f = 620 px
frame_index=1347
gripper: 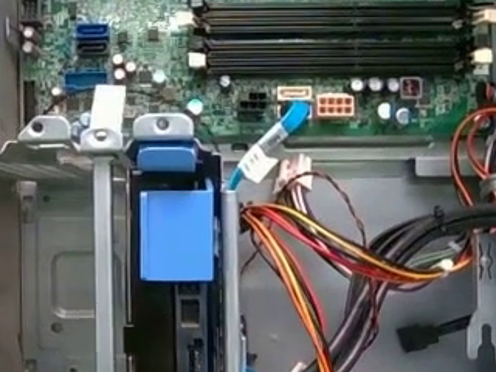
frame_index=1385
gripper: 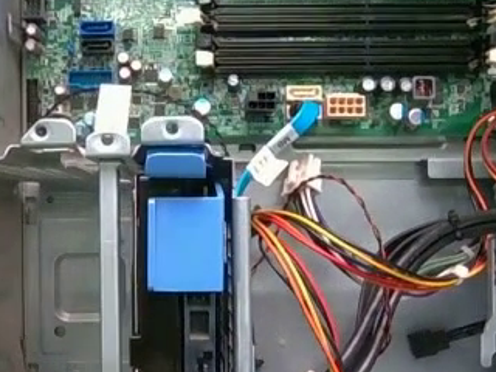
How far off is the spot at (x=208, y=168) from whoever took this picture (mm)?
About 171 mm
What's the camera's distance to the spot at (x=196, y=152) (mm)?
About 168 mm
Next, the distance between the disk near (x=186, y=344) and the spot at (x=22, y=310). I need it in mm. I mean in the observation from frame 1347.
About 169 mm
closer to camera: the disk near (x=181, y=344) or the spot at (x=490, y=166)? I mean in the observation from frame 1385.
The disk near (x=181, y=344)
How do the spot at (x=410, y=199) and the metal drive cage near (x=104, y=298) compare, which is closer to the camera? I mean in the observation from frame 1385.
The metal drive cage near (x=104, y=298)
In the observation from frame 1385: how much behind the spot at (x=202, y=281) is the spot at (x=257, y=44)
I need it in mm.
About 139 mm
